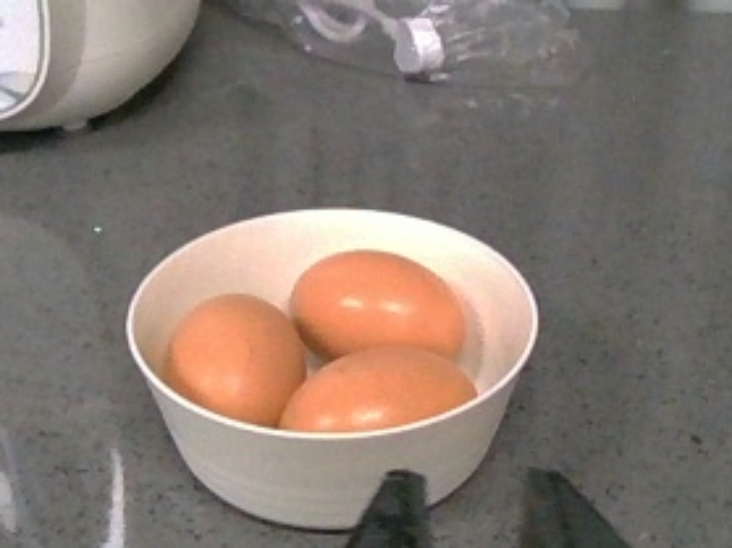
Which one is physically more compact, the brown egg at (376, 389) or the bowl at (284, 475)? The brown egg.
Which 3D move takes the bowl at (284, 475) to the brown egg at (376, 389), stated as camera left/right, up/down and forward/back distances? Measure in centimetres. Right: 2.4 cm; up: 2.1 cm; forward: 0.8 cm.
